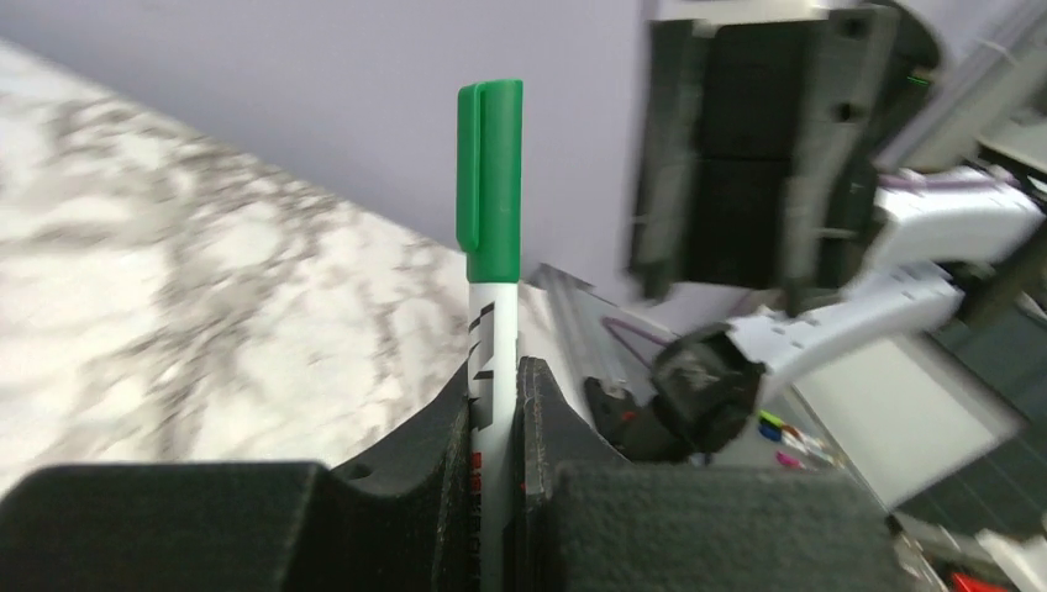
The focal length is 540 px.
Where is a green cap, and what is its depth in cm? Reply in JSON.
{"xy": [489, 99], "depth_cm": 10.5}
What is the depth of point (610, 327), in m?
0.713
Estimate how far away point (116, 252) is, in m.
0.353
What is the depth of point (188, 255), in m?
0.388
